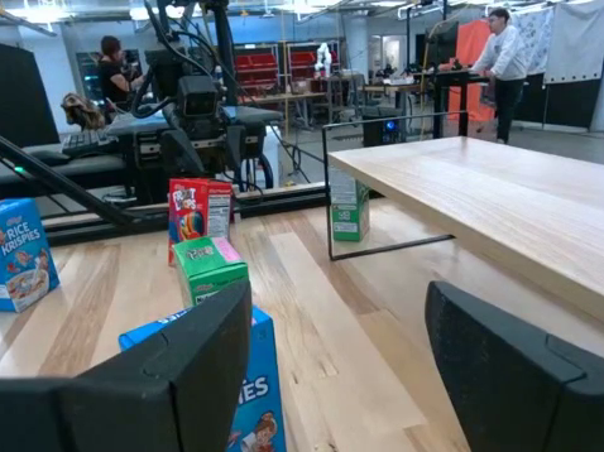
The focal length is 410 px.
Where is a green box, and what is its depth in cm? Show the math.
Location: (212, 267)
Edges: (181, 275), (241, 260)
Size in the image = sqrt((241 - 181)^2 + (275 - 260)^2) = 62 px
Physical size ≈ 4.4 cm
Distance from the camera = focal length * physical size / size in the image = 410 * 4.4 / 62 = 29.1 cm
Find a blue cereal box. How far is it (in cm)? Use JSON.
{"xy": [1, 234], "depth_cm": 45.8}
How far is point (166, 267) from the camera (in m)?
0.541
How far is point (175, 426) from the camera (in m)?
0.058
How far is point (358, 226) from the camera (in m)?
0.583
